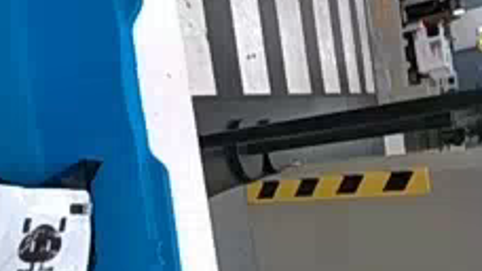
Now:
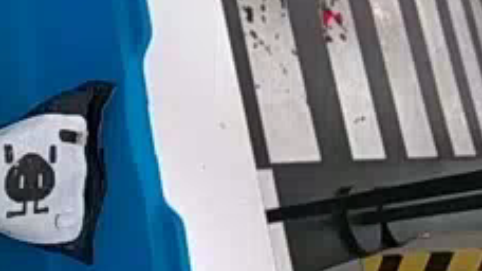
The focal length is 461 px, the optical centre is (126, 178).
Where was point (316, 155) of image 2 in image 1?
[212, 89]
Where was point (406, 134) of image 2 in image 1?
[288, 72]
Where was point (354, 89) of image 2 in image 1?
[247, 27]
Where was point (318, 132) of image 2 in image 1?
[215, 67]
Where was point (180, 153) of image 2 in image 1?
hidden
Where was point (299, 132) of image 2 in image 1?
[199, 66]
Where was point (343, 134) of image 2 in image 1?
[237, 70]
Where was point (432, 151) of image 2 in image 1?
[307, 88]
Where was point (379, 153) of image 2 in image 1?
[265, 89]
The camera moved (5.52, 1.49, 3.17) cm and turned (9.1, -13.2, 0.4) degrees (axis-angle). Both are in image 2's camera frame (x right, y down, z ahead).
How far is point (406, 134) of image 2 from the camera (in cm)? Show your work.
Match in image 1: (288, 72)
Lens distortion: small
With the camera's turn undone = (288, 72) rotated by (-9.1, 13.2, -0.4) degrees = (414, 138)
Parallax in x = 414 - 406 = 8 px, too small to triangulate
Depth by eye ~ 270.7 cm
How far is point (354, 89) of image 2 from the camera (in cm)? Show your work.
Match in image 1: (247, 27)
Lens distortion: small
With the camera's turn undone = (247, 27) rotated by (-9.1, 13.2, -0.4) degrees = (362, 94)
Parallax in x = 362 - 354 = 8 px, too small to triangulate
Depth by eye ~ 236.4 cm
